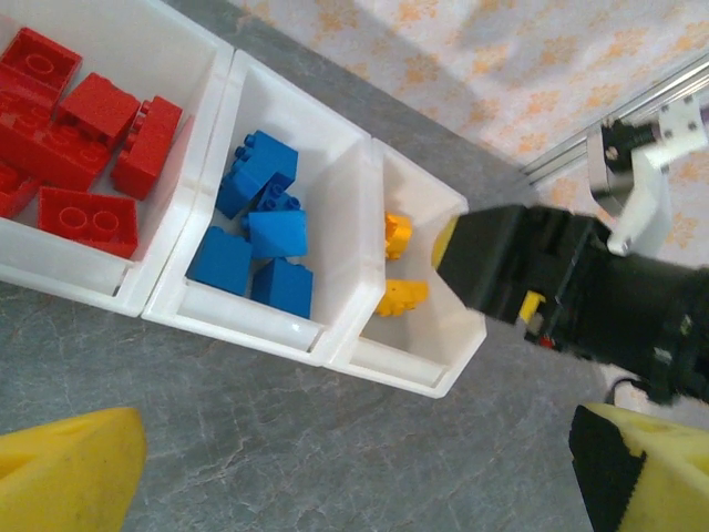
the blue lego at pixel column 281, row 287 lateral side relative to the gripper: left
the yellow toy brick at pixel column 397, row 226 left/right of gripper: right
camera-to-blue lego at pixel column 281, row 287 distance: 29 cm
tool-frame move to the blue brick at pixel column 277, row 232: 5 cm to the left, 4 cm down, 21 cm forward
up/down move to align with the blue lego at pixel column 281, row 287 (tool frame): 7 cm down
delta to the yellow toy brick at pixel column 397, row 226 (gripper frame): 4 cm to the right, 7 cm down, 30 cm forward
